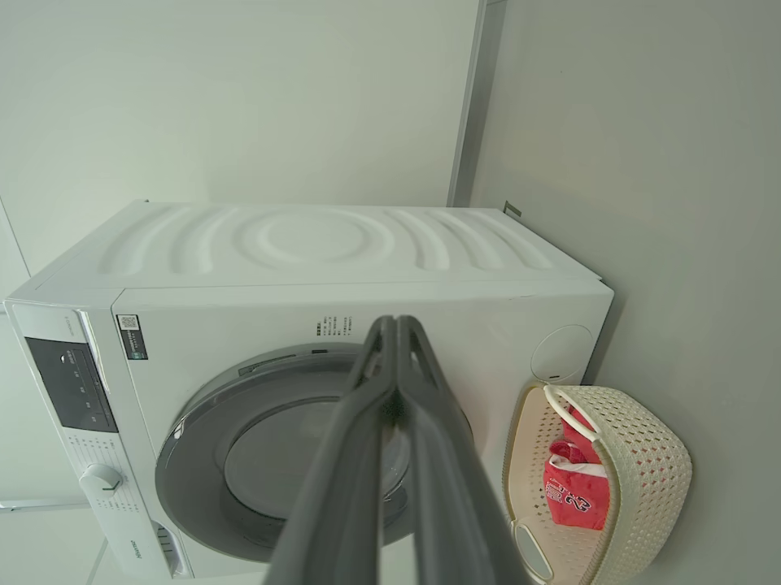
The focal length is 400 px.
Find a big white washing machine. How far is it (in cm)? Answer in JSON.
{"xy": [192, 322], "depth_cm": 45.3}
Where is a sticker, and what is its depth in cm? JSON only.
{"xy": [131, 331], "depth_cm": 44.3}
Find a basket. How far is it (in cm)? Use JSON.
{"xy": [572, 555], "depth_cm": 57.5}
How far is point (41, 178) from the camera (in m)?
0.810
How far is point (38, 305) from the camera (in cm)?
41.9
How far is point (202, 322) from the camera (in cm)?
45.6
